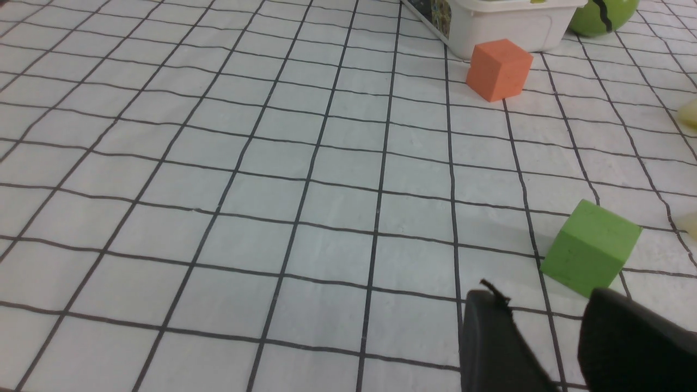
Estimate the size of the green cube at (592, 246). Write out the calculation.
Physical size ≈ 4.7 cm
Opposite edges: (569, 287), (612, 212)
Apparent size = √((612 - 569)² + (287 - 212)²) = 86 px
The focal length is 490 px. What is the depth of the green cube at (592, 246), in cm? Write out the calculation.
Distance = focal length · physical size / apparent size = 490 · 4.7 / 86 = 26.8 cm
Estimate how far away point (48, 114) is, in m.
0.34
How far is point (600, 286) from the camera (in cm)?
25.9
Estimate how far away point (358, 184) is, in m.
0.32
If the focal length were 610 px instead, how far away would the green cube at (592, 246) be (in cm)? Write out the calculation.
Distance = focal length · physical size / apparent size = 610 · 4.7 / 86 = 33.3 cm
